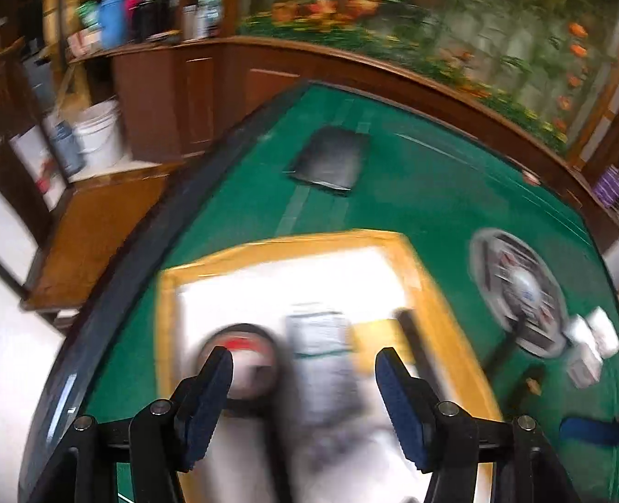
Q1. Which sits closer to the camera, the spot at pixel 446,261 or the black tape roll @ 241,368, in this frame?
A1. the black tape roll @ 241,368

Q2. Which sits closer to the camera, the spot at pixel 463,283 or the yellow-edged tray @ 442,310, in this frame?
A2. the yellow-edged tray @ 442,310

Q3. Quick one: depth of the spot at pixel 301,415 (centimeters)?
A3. 13.4 centimeters

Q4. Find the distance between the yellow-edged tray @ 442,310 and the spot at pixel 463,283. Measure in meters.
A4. 0.106 meters

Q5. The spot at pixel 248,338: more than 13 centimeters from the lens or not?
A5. yep

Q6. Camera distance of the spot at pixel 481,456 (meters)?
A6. 0.055 meters

